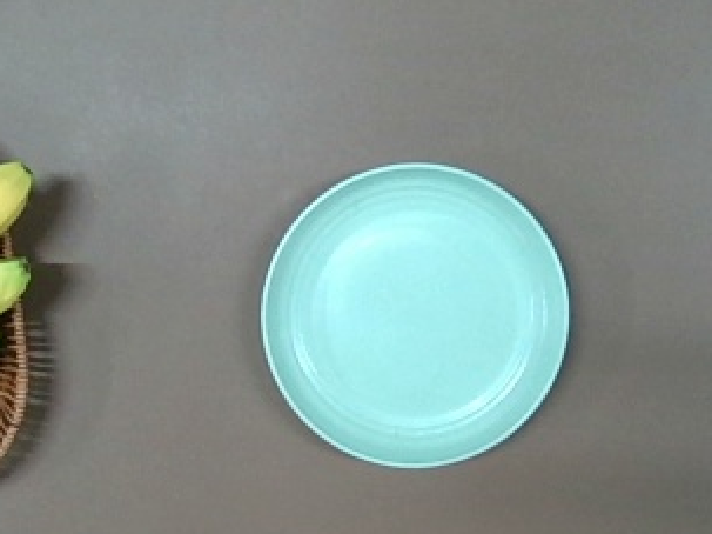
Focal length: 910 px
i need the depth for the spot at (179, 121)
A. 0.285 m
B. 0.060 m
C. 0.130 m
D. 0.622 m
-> D. 0.622 m
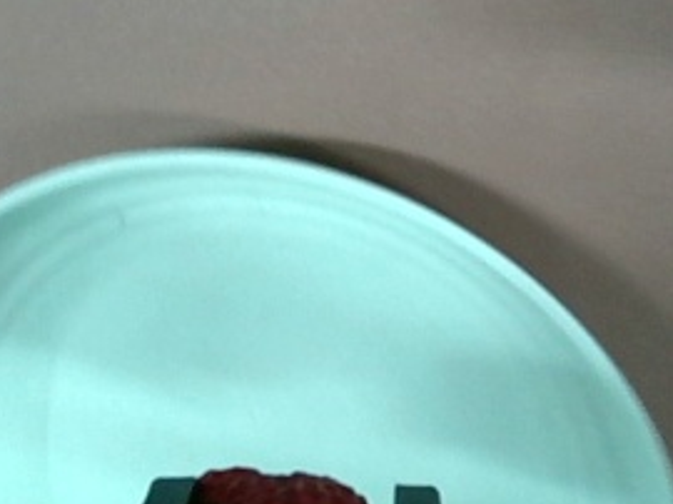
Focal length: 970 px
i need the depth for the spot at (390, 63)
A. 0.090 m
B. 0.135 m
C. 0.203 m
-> C. 0.203 m
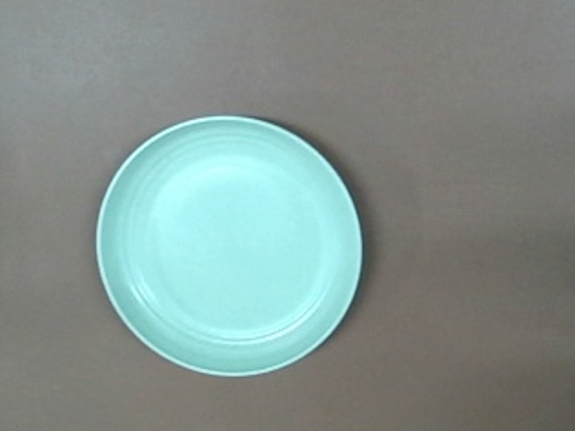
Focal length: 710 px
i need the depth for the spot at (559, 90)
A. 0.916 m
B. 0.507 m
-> B. 0.507 m
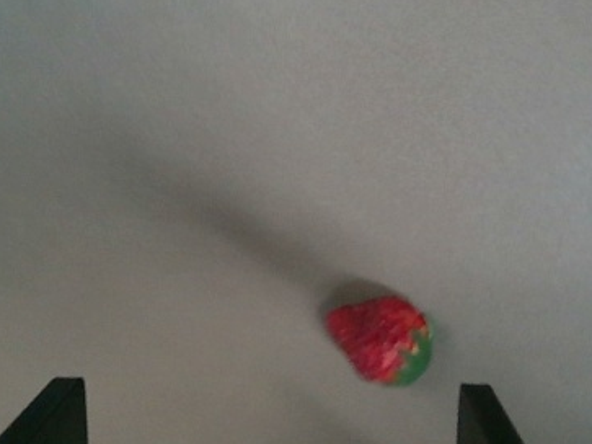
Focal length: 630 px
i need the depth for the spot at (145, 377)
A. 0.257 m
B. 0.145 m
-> A. 0.257 m
